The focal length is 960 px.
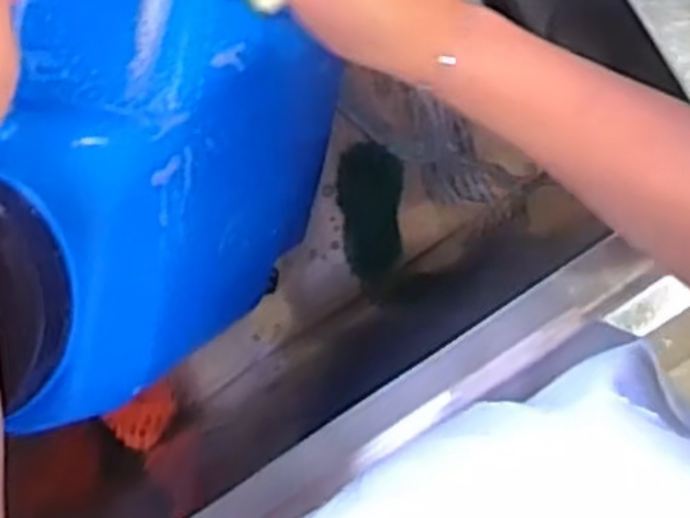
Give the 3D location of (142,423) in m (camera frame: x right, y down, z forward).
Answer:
(-0.185, 0.149, 0.897)

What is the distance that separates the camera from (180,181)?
473 millimetres

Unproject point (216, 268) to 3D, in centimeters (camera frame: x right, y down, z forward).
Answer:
(-7.1, 0.5, 53.9)

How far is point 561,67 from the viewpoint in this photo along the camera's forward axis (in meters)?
0.446

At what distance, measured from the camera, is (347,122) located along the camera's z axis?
2.993ft

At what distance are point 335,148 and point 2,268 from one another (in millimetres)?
530

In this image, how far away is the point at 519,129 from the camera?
17.67 inches

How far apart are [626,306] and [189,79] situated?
285mm

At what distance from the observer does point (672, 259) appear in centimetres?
44.8

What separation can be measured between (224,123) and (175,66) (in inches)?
1.90

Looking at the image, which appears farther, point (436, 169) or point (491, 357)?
point (436, 169)

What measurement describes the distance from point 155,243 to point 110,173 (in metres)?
0.042

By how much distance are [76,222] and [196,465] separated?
50.4 cm

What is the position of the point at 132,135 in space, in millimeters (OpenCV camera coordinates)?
(-101, -59, 458)

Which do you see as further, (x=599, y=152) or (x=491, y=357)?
(x=491, y=357)

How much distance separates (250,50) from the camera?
50.5 cm

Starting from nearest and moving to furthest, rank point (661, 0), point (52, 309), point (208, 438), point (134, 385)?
point (52, 309), point (134, 385), point (661, 0), point (208, 438)

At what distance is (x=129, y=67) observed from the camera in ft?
1.506

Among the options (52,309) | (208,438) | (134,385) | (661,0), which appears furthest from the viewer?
(208,438)

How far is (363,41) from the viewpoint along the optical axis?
44.4 cm

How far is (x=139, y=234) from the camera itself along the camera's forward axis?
0.463 metres

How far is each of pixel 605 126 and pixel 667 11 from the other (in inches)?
6.08

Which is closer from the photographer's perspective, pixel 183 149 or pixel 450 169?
pixel 183 149
